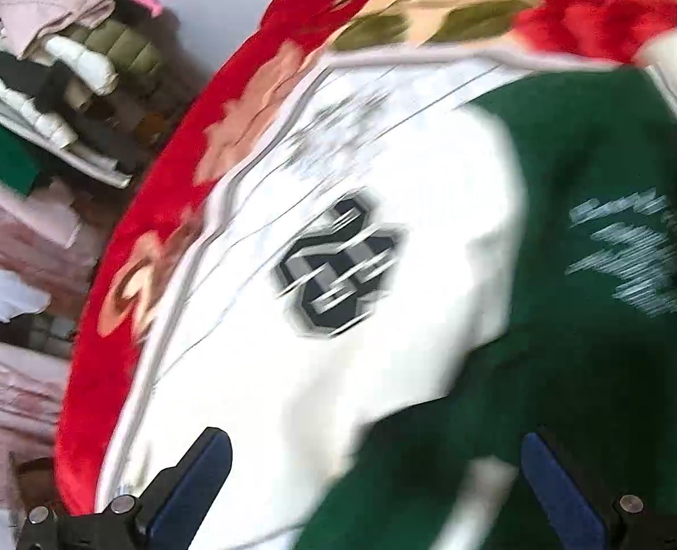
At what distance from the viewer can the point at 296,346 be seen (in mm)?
307

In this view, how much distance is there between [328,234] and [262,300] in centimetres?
9.3

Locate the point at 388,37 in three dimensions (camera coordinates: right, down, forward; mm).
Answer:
(70, -399, 486)

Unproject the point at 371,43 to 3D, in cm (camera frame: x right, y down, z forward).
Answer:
(4.3, -39.1, 49.7)

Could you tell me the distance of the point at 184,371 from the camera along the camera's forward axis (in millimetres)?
373

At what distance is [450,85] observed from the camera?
0.371m

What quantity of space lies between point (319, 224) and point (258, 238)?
8.1 centimetres

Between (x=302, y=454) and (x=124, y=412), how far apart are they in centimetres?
31.9

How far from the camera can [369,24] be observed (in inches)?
20.95

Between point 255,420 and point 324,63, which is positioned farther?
point 324,63

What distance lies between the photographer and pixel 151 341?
1.388ft

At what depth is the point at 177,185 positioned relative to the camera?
55.6 cm

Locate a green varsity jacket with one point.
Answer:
[590, 373]

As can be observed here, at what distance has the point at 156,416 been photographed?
1.223 ft

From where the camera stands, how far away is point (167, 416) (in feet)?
1.187

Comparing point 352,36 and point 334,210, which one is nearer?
point 334,210

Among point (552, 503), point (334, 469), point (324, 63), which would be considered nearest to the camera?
point (552, 503)

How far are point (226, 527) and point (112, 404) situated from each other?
304 mm

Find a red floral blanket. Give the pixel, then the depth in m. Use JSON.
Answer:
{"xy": [157, 237], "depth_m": 0.515}
